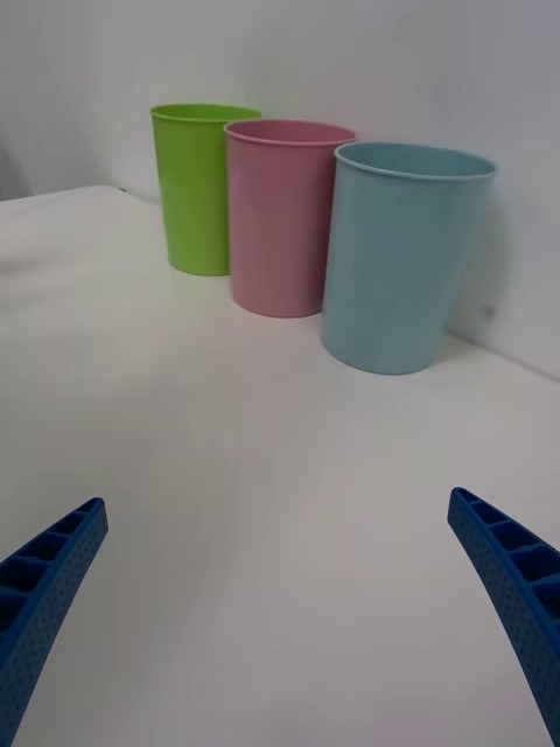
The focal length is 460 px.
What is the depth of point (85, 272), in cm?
71.7
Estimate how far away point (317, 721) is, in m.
0.261
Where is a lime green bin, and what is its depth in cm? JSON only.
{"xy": [189, 148], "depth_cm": 61.1}
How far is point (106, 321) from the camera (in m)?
0.601
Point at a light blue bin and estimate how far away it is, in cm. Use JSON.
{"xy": [401, 239], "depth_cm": 43.6}
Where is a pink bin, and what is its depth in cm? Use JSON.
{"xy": [279, 188], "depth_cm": 52.3}
